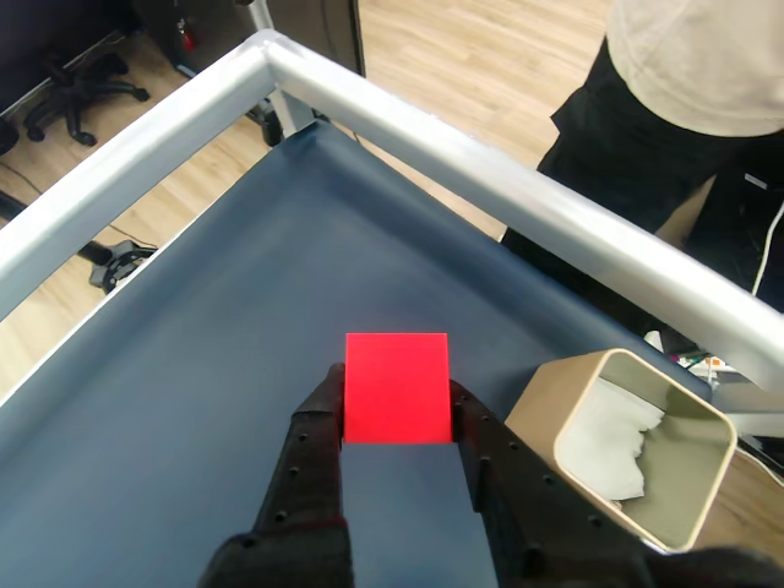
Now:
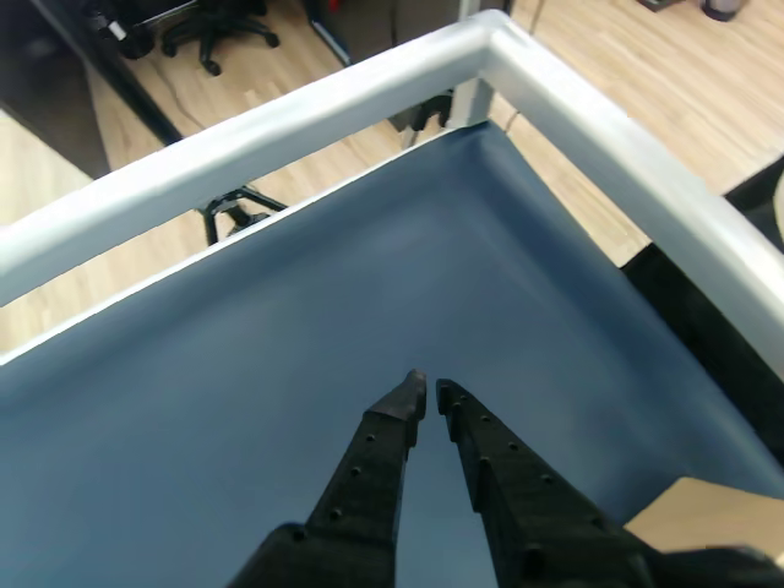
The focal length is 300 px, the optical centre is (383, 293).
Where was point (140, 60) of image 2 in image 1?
[9, 153]
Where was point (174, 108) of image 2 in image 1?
hidden
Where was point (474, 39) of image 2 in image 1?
[255, 58]
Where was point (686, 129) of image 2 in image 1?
[546, 72]
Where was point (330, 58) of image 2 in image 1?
hidden
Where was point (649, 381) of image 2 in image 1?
[500, 296]
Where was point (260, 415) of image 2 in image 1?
[178, 450]
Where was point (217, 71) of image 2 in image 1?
[92, 141]
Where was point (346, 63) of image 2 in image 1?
hidden
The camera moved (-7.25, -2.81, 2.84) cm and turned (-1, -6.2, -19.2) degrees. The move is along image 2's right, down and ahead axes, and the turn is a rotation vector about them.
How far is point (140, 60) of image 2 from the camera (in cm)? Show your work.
Match in image 1: (9, 153)
Lens distortion: too large to triangulate
Depth by eye ≈ 147.5 cm
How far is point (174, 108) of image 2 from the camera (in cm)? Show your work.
Match in image 1: hidden, so can't triangulate
Depth by eye ≈ 134.7 cm
